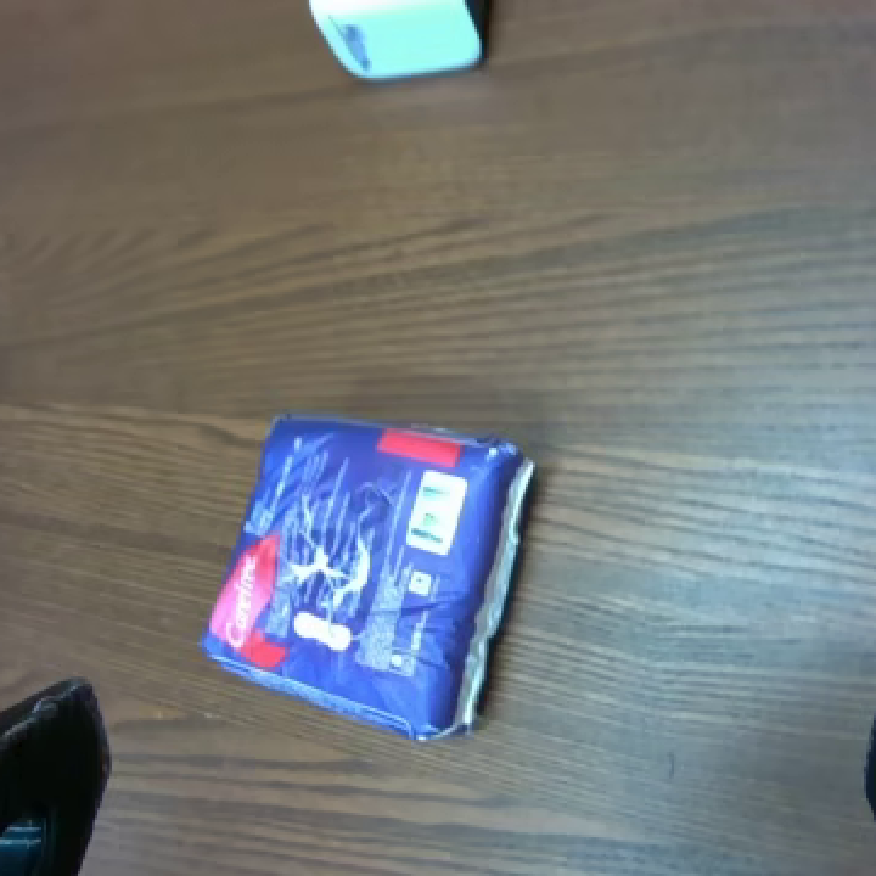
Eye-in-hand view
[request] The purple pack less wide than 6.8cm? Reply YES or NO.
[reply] NO
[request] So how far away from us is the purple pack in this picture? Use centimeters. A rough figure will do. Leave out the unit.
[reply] 33
